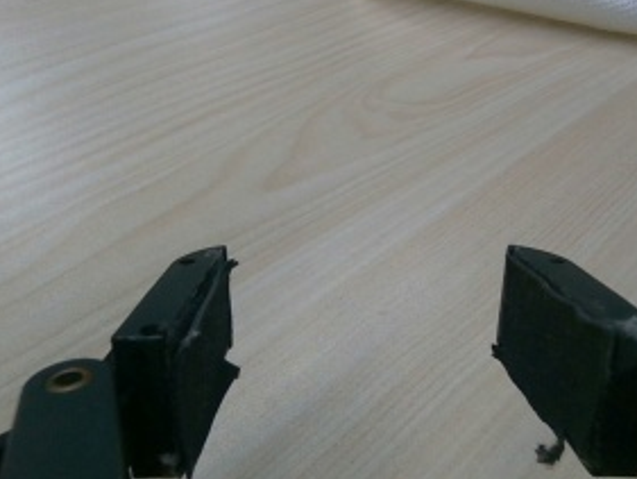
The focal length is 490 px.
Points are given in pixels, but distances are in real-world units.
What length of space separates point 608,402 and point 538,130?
21.1 cm

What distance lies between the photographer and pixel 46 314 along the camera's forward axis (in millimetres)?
157

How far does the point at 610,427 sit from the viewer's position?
0.071m

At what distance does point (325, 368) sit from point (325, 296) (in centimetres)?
2.7

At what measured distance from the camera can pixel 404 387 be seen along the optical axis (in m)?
0.155

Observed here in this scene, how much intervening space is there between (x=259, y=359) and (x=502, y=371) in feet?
0.265

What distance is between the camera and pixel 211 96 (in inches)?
9.42

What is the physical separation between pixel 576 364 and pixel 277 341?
0.102 m

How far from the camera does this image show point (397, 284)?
18.1cm

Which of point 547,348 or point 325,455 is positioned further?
point 325,455

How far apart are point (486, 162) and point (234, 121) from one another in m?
0.119

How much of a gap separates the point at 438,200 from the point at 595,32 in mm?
223

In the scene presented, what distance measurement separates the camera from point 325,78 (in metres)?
0.260

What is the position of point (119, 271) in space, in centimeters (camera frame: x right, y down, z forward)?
(-6.9, 1.1, 17.1)

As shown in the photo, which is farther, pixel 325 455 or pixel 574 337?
pixel 325 455

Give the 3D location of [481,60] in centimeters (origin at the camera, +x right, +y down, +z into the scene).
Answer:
(9.7, -10.6, 29.0)

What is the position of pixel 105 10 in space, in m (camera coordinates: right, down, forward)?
(-0.120, -0.129, 0.278)

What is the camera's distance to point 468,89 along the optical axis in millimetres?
269

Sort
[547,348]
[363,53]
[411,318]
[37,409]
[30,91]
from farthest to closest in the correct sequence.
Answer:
[363,53] → [30,91] → [411,318] → [547,348] → [37,409]

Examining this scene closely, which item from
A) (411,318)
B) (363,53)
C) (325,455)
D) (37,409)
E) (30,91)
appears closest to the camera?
(37,409)

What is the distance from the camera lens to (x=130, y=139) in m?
0.213

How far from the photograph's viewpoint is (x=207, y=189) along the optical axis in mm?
200

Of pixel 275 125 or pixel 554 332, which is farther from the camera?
pixel 275 125
